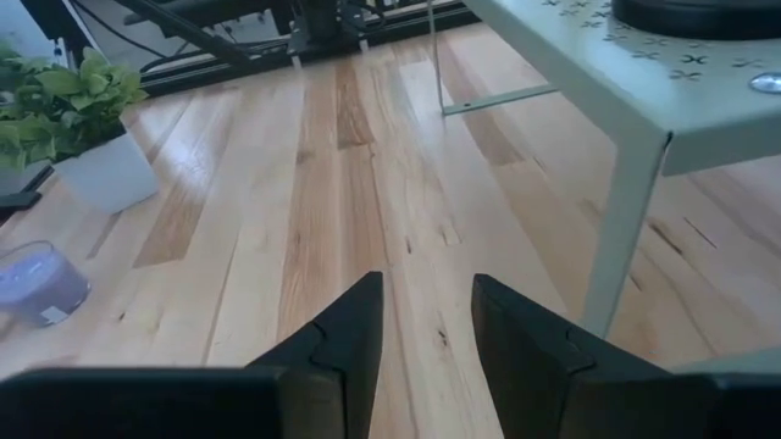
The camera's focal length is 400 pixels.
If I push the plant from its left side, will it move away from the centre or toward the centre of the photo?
toward the centre

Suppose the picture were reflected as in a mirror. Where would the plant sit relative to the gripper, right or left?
right

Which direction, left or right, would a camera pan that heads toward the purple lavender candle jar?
left

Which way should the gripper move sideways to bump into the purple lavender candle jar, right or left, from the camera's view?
left

